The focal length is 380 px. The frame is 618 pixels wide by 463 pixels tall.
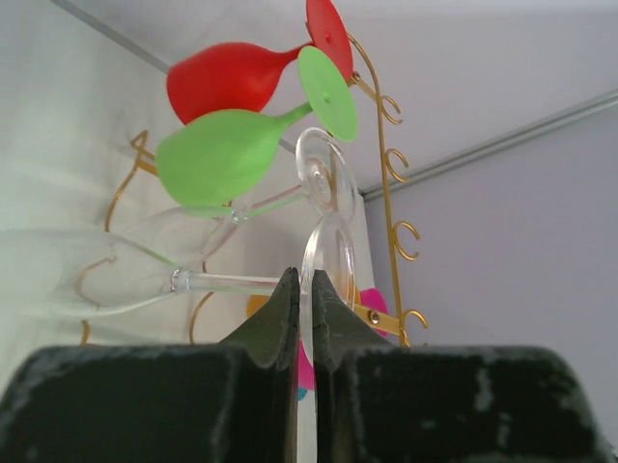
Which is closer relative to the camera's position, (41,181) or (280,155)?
(41,181)

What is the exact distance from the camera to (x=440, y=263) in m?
0.942

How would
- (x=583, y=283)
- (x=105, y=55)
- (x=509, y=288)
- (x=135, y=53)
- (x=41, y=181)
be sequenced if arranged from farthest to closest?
(x=509, y=288) > (x=583, y=283) > (x=135, y=53) > (x=105, y=55) > (x=41, y=181)

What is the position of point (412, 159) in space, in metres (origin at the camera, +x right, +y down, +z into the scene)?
(0.264, -0.190, 0.983)

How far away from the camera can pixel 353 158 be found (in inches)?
37.58

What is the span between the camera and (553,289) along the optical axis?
2.550 ft

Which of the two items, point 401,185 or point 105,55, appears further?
point 401,185

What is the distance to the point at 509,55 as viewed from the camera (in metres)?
0.679

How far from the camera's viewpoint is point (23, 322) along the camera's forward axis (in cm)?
36.9

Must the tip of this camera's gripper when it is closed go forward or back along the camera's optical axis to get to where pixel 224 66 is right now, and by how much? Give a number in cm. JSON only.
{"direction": "forward", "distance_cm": 19.6}

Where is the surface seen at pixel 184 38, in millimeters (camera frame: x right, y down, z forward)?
(-203, -311, 595)

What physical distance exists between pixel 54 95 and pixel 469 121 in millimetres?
786

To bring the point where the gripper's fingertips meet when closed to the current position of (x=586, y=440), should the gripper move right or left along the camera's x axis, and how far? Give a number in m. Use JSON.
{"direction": "right", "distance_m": 0.024}

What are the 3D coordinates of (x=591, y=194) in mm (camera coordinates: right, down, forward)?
(586, -79, 779)

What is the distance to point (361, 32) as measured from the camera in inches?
23.84

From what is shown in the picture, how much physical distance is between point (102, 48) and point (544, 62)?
758 millimetres

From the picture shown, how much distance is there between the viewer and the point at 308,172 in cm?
23.3

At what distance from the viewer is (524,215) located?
849 millimetres

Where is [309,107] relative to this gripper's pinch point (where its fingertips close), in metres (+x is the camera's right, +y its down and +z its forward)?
(0.000, -0.115, 0.140)

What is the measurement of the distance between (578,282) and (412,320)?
1.207ft

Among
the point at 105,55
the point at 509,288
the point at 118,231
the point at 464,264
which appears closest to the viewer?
the point at 118,231

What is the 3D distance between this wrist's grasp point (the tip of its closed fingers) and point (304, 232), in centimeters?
65.6

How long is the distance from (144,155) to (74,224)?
14.8 cm

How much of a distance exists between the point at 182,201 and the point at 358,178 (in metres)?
0.763

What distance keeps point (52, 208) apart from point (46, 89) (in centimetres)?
15.6

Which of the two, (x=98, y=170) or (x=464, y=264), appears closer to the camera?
(x=98, y=170)

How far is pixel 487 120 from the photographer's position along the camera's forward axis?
0.851 m
